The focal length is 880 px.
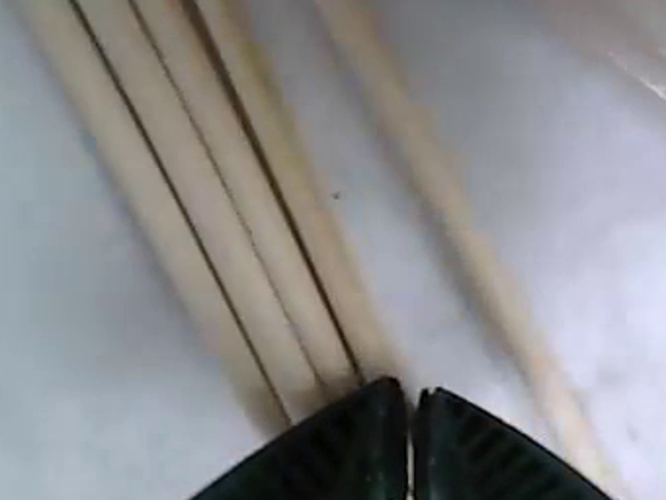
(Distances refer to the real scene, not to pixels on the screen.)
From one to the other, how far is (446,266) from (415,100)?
0.027 meters

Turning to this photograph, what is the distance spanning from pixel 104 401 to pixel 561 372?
2.88 inches

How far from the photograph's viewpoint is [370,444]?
0.116 metres

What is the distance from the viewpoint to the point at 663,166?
13.4 centimetres

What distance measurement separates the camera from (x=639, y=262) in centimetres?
13.8

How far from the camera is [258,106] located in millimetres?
132

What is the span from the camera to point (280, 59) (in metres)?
0.132

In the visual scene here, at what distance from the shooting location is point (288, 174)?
13.5cm

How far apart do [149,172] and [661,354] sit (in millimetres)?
86

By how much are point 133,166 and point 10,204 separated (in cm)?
2.0

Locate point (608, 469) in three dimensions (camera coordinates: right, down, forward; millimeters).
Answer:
(46, 37, 146)

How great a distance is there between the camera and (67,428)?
5.75 inches

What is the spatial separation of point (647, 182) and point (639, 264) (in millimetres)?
13

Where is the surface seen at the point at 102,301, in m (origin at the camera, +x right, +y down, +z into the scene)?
(-0.035, 0.008, 0.140)

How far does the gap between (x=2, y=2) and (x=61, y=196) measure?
0.091ft

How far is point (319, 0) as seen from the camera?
0.421 ft

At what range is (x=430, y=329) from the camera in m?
0.143

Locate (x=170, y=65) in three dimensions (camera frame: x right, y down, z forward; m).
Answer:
(-0.022, -0.026, 0.127)
